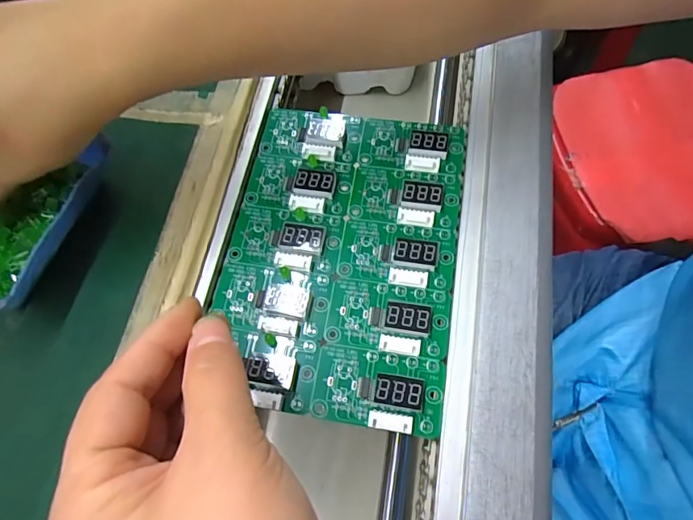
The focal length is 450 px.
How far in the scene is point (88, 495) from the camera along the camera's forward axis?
0.123m

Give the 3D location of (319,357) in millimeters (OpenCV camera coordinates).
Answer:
(-14, 49, 230)

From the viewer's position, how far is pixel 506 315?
0.223 m

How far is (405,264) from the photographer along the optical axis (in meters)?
0.242

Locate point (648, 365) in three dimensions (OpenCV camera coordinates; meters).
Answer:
(0.206, 0.072, 0.309)

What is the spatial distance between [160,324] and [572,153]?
0.619m

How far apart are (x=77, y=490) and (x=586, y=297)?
384 mm

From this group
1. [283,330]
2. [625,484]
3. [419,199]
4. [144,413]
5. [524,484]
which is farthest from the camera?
[625,484]

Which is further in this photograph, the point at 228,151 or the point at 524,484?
the point at 228,151

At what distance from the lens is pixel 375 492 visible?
306 mm

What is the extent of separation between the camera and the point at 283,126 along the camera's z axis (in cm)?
29.2

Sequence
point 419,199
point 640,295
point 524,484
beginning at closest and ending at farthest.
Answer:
point 524,484 < point 419,199 < point 640,295

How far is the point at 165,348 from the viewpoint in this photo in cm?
16.3

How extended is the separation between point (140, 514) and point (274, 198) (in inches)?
7.19

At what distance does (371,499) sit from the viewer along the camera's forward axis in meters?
0.303

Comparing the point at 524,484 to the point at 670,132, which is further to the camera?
the point at 670,132

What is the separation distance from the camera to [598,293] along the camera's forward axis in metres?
0.387

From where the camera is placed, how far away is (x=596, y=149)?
0.626 meters

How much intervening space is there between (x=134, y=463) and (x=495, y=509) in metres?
0.143

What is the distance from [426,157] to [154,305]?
17.2 cm

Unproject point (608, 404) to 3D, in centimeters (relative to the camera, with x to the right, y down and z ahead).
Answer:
(18.8, 10.3, 32.6)

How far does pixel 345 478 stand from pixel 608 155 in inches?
22.14

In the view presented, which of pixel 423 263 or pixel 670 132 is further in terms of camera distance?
pixel 670 132
